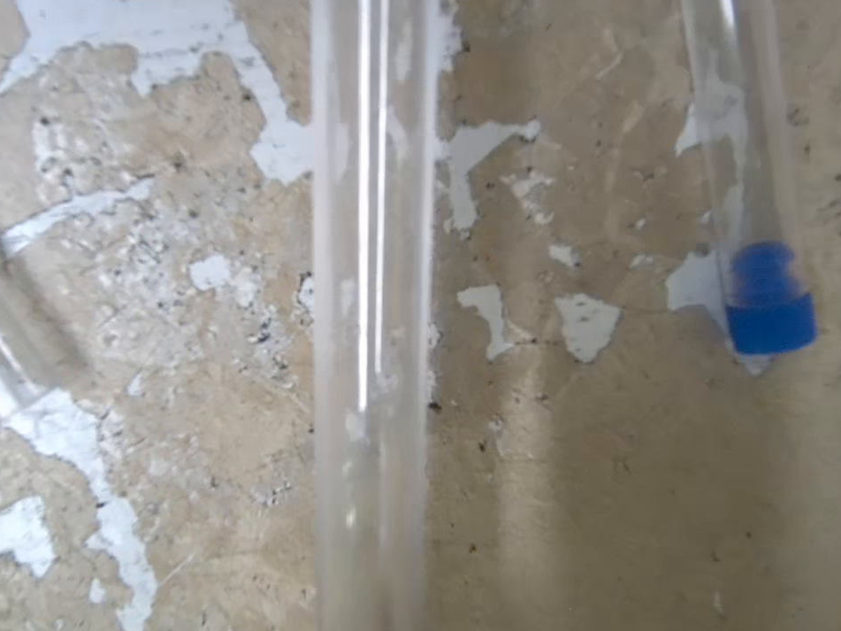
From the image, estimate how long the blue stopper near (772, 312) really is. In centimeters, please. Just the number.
2.3

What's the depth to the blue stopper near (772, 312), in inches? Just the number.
4.9

